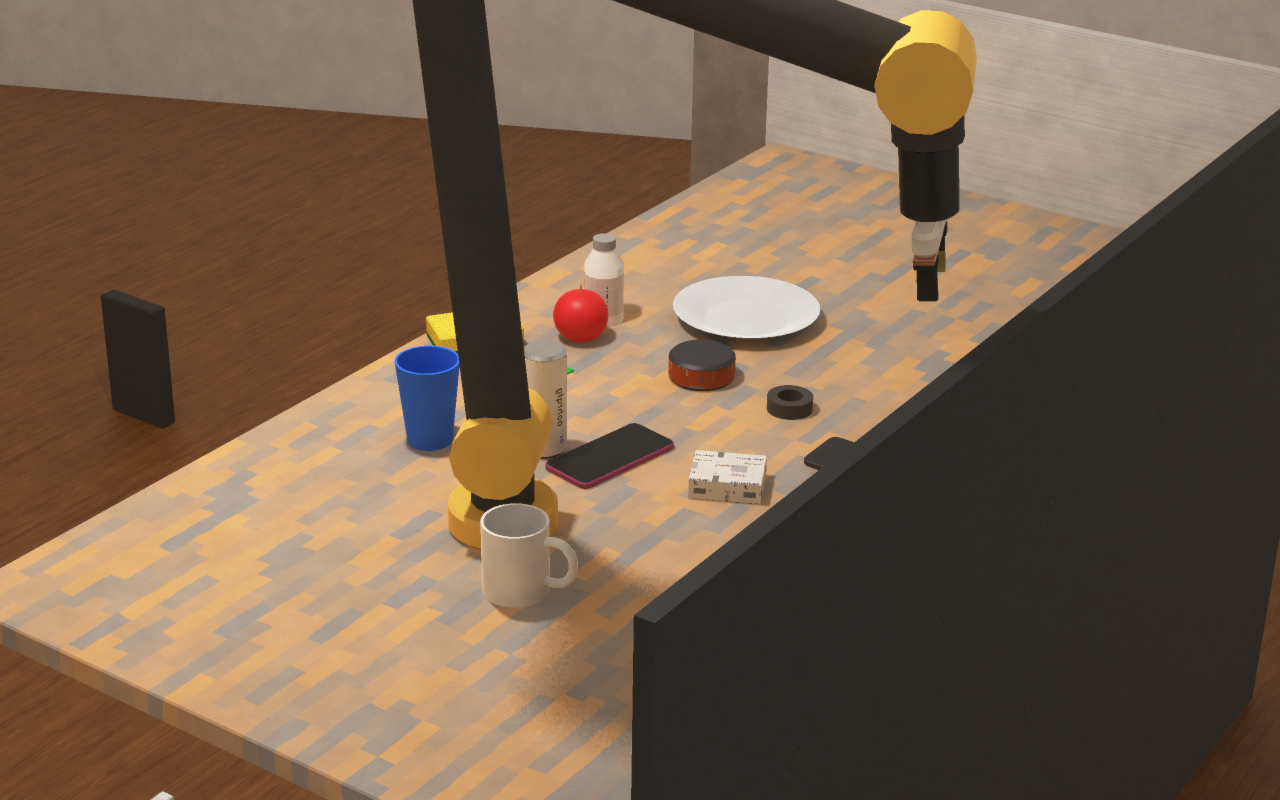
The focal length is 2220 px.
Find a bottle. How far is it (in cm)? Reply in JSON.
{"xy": [606, 275], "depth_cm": 292.3}
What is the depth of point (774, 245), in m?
3.207
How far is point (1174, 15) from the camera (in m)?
5.248
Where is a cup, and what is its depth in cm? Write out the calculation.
Position in the image: (428, 395)
Edge pixels: (424, 346), (440, 448)
Size in the image = √((440 - 424)² + (448 - 346)²) = 103 px
Actual size ≈ 12.4 cm
Distance = focal length · actual size / size in the image = 2220 · 12.4 / 103 = 267.3 cm
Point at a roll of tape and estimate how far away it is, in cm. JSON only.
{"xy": [789, 402], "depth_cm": 273.1}
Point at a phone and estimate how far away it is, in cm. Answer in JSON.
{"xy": [609, 455], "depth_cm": 262.7}
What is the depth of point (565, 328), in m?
2.886
